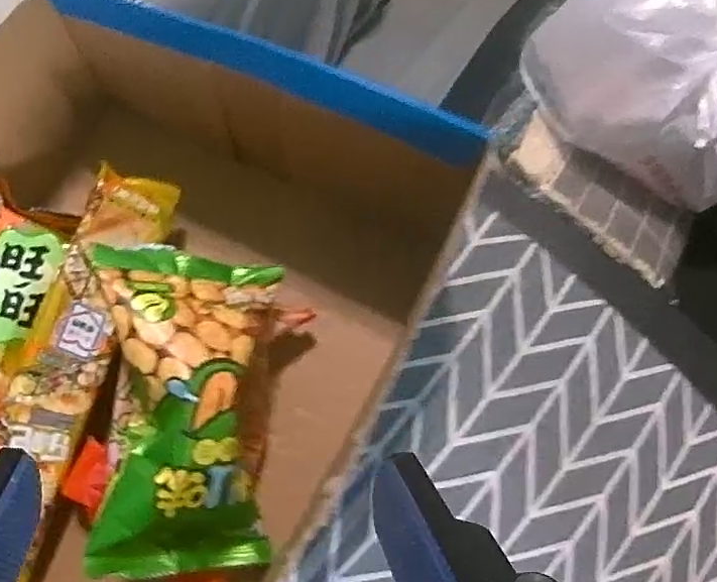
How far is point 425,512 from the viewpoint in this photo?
102mm

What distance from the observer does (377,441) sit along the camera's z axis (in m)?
0.289

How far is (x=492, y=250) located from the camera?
0.325 meters

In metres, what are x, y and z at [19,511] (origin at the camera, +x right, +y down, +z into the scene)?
(-0.058, 0.040, 0.093)

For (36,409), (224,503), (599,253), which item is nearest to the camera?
(224,503)

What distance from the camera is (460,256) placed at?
0.323 meters

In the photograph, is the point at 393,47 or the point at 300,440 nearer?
the point at 300,440

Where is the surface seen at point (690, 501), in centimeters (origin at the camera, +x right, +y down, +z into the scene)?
(18.5, 10.7, 28.8)

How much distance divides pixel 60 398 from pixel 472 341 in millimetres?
198

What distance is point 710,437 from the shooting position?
0.982 feet

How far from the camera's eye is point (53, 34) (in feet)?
0.870

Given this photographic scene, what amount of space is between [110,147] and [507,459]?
0.889 feet

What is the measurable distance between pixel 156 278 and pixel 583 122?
428 millimetres

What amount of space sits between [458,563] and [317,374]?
0.208 metres

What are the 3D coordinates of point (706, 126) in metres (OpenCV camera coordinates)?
(0.317, -0.141, 0.477)

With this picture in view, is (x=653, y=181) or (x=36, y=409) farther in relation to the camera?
(x=653, y=181)

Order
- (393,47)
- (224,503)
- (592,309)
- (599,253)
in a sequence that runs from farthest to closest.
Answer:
(393,47) > (599,253) > (592,309) > (224,503)

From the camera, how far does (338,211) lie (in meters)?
0.319

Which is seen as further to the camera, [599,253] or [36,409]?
[599,253]

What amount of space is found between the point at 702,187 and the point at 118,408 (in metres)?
0.523

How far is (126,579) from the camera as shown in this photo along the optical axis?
258 millimetres

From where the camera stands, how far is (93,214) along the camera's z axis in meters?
0.253

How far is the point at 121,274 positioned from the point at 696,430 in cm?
29.9
